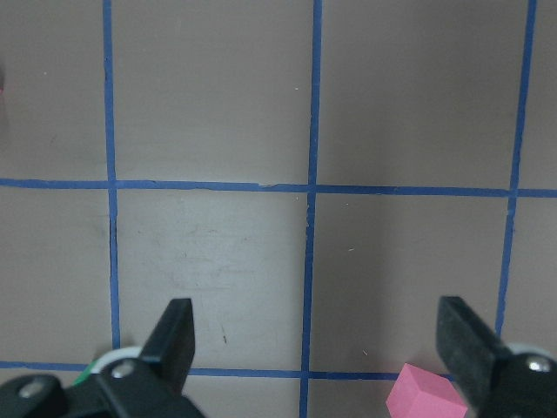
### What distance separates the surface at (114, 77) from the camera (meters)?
0.465 m.

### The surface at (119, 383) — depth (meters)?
0.094 m.

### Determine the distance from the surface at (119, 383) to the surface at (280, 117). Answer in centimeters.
40.3 cm.

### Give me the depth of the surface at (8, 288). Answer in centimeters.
49.9 cm.

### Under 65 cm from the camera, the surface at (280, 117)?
Yep.

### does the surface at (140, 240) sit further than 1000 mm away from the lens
Nope.

